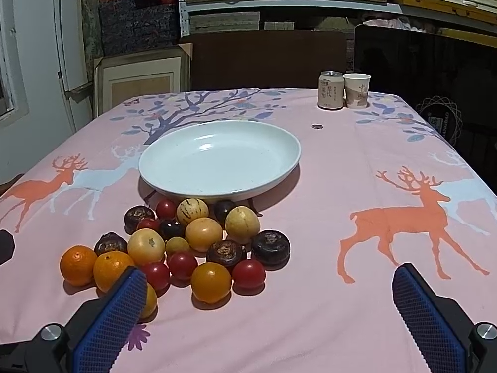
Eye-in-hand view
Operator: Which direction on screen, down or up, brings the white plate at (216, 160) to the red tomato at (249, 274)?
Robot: Down
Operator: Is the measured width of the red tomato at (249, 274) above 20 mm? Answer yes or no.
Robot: Yes
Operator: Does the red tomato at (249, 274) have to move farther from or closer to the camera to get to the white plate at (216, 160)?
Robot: Farther
